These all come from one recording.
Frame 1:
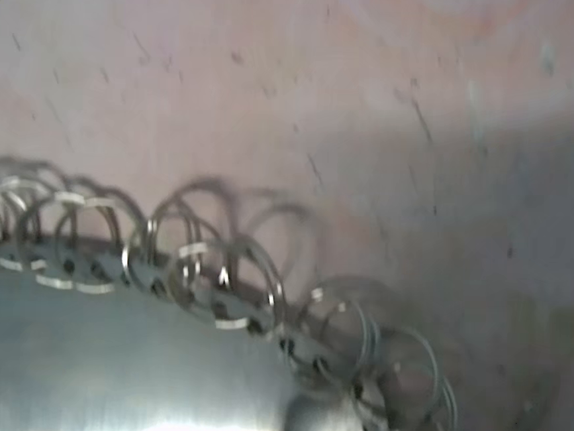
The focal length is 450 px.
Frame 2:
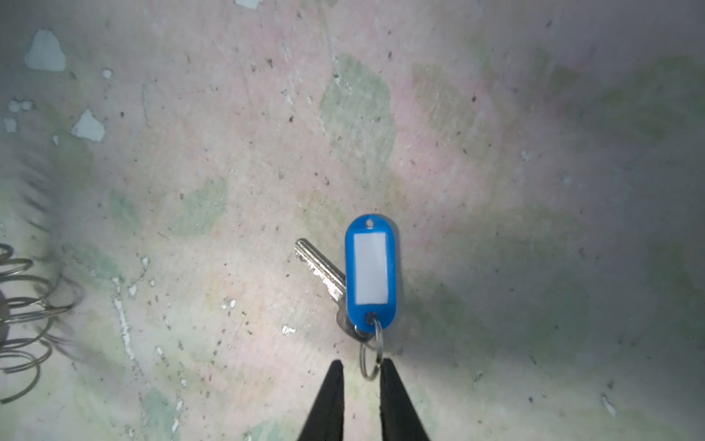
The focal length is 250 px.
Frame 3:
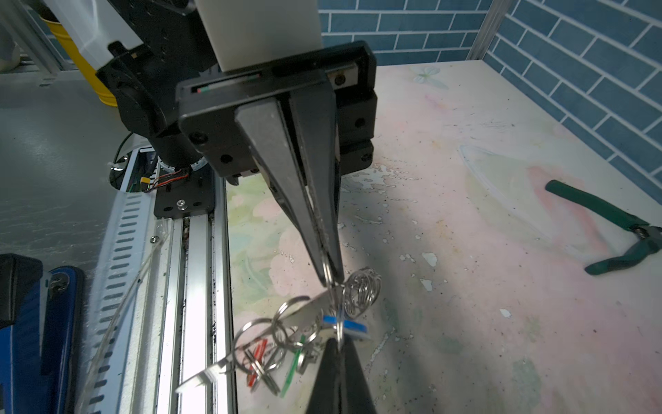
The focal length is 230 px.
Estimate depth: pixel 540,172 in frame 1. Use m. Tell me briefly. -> About 0.086 m.
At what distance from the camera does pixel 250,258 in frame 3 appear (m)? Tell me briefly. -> Its depth is about 0.290 m.
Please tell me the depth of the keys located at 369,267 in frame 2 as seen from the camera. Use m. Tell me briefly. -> About 0.108 m.
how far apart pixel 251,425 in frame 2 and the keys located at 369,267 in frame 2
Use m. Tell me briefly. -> roughly 0.103 m
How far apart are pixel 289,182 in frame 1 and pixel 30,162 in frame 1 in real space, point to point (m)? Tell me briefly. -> Roughly 0.082 m.
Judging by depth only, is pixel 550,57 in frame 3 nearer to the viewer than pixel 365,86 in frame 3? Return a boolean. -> False
